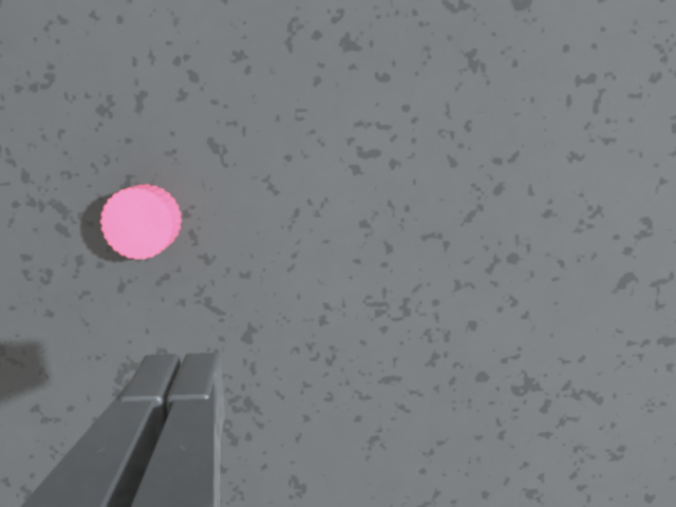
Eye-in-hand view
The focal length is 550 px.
Find the distance between the surface at <29, 86> and the camera.
A. 209 millimeters
B. 313 millimeters
A
Which has more distance from the camera: the surface at <395, 447> or the cap at <141, 221>?
A. the surface at <395, 447>
B. the cap at <141, 221>
A
The surface at <240, 455> is less than 120 millimeters from camera, true?
A. Yes
B. No
B
